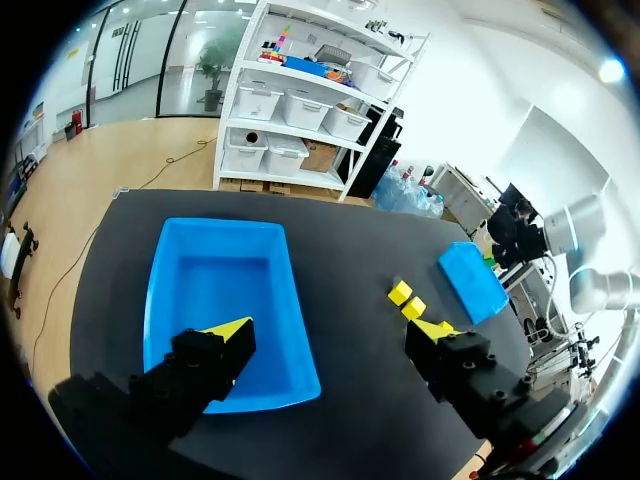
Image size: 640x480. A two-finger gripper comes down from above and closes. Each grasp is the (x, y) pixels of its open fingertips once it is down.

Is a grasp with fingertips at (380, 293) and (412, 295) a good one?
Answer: Yes

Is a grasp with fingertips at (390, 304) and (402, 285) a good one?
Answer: Yes

